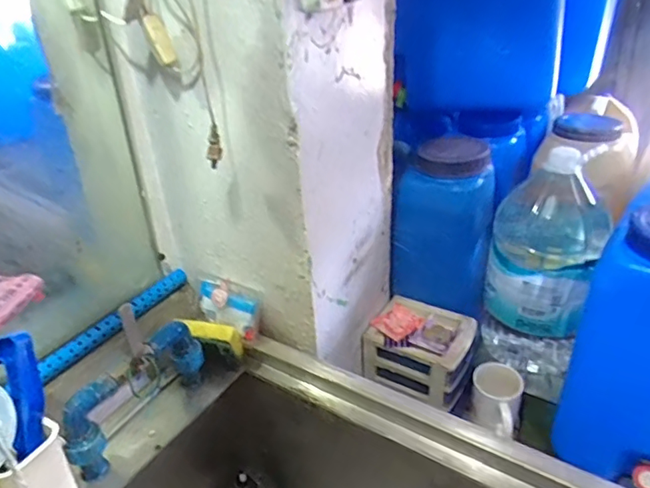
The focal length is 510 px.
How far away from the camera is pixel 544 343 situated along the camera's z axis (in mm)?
1028

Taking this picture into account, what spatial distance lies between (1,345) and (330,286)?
0.412 m

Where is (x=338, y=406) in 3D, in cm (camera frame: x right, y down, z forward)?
(1.8, 21.9, 68.5)

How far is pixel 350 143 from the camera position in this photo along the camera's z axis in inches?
27.89

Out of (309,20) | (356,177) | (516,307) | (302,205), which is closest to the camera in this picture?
(309,20)

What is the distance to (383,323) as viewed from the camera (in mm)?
931

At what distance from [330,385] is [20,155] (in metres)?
1.679

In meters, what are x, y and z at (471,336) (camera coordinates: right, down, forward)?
(0.258, 0.163, 0.896)

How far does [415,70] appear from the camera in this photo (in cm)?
107.3

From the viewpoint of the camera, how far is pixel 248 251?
72.9 cm

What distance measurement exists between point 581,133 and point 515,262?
29.4 centimetres

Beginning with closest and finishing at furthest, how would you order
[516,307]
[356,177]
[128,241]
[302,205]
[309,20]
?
1. [309,20]
2. [302,205]
3. [356,177]
4. [128,241]
5. [516,307]

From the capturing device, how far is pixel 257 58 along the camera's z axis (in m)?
0.554

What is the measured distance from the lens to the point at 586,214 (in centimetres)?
91.8

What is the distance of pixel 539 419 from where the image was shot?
36.43 inches

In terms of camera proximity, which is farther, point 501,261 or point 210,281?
point 501,261

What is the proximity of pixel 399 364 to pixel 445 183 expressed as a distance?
32.7 cm

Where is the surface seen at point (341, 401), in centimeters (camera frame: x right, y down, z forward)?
(2.2, 21.3, 68.8)

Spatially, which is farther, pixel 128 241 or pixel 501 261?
pixel 501 261

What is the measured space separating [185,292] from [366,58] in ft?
1.493

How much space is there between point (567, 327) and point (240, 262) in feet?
1.988

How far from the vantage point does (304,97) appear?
0.575 m

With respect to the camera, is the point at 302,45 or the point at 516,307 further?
the point at 516,307
